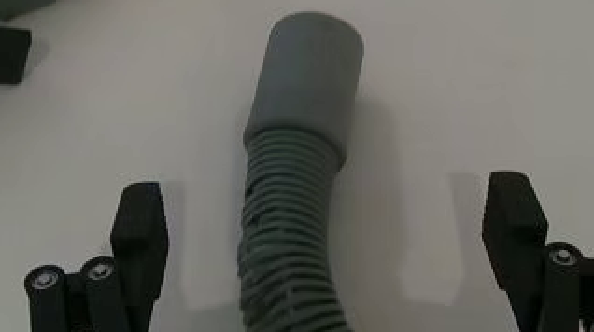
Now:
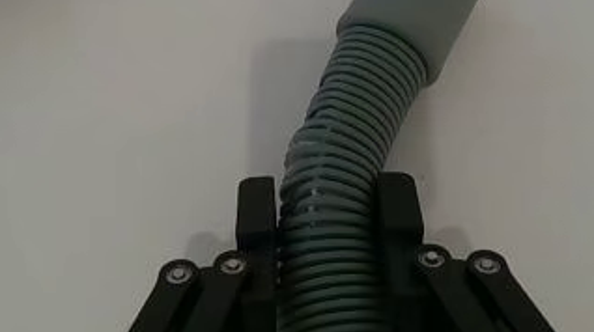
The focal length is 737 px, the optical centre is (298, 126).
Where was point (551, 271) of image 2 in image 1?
out of view
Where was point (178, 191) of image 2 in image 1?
hidden
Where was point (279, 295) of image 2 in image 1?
out of view
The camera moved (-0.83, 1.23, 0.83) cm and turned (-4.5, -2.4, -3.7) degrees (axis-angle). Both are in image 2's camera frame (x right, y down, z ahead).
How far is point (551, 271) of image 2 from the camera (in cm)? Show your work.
Match in image 1: out of view, so can't triangulate
Estimated depth ≈ 15.4 cm
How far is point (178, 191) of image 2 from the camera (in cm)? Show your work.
Match in image 1: hidden, so can't triangulate
Estimated depth ≈ 17.2 cm
